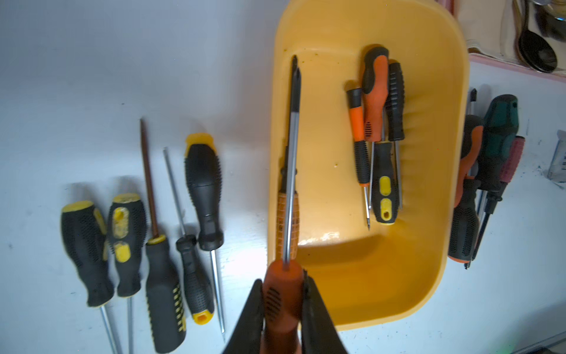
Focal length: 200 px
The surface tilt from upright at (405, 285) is 16°.
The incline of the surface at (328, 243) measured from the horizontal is 0°.
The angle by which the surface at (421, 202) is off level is 86°.
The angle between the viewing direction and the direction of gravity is 15°.
